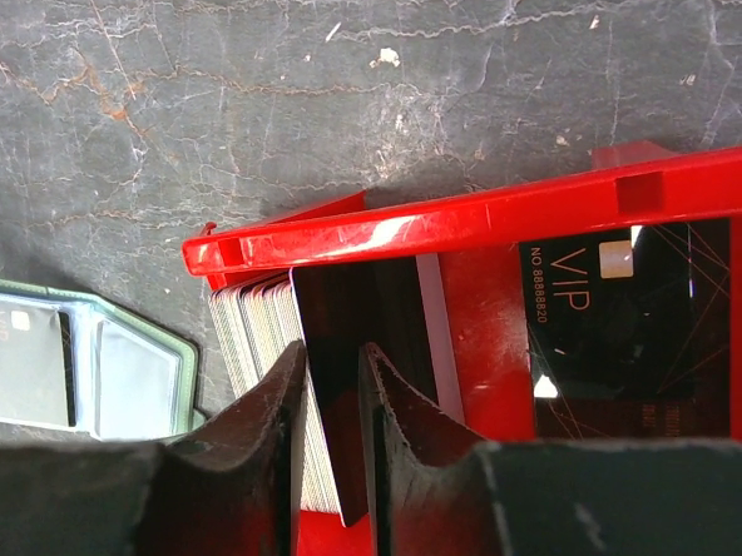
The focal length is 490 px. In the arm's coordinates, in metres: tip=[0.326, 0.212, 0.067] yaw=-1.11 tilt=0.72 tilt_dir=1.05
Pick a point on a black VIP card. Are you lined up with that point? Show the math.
Black VIP card: pixel (21, 338)
Going straight down, the gripper lands at: (331, 351)
Offset right in the image ≈ -0.226 m
Offset up in the image ≈ -0.051 m (measured in the arm's xy plane; from this camera angle, the point appears above the landing spot)
Image right, in the arm's axes = (cos(yaw), sin(yaw)) = (cos(-1.11), sin(-1.11)) = (0.445, -0.896)
Image up, in the arm's axes = (-sin(yaw), cos(yaw)) = (0.896, 0.445)
Move = offset right * image right + offset up * image up = -0.226 * (0.445, -0.896) + (-0.051) * (0.896, 0.445) = (-0.146, 0.180) m
New position = tip + move = (0.326, 0.212) + (-0.146, 0.180) = (0.180, 0.392) m
Distance to move = sqrt((-0.146)^2 + 0.180^2) = 0.232 m
Lined up (within 0.02 m)? 0.232 >= 0.02, so no
